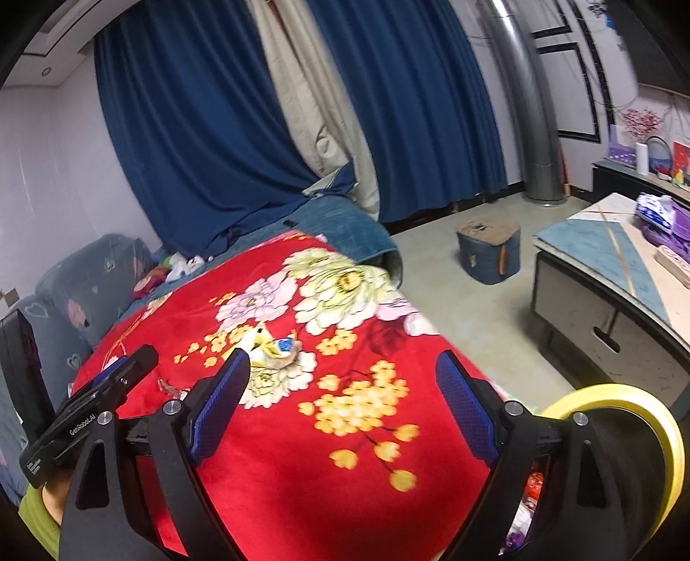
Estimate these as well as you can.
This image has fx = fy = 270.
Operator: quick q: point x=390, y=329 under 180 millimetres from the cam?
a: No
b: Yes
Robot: a
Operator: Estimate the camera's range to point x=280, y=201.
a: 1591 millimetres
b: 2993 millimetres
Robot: a
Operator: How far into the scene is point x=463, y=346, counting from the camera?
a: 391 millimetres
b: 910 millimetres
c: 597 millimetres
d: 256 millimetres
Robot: b
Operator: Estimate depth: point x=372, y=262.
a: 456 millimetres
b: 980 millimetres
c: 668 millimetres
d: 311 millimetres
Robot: b
